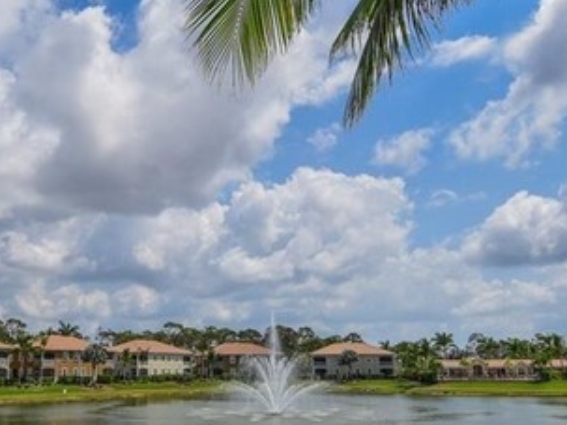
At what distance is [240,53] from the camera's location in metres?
5.61

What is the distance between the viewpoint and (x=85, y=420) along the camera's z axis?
50.9 m

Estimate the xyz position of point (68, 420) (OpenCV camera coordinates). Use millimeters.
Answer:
(-15260, 14777, 50589)

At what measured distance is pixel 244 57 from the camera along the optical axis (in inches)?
221

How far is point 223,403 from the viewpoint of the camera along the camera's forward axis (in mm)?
72199

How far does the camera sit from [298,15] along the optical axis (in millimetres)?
5750

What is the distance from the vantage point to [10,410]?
5932 centimetres

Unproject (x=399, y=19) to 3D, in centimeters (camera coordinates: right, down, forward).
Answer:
(96, -166, 663)

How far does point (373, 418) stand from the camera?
55.5 metres

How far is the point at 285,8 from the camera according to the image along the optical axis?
5.61m

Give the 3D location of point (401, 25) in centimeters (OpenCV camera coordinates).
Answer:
(98, -161, 666)
